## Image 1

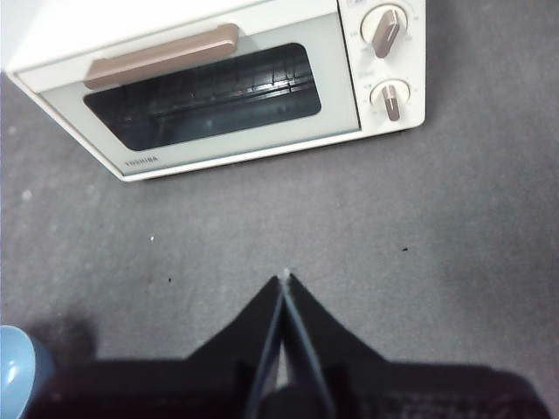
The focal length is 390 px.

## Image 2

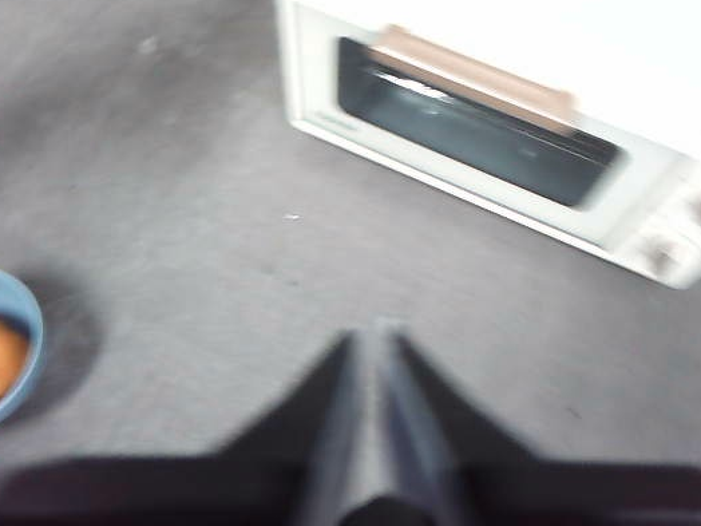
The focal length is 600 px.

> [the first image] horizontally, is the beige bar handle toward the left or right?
Left
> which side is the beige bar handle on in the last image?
Right
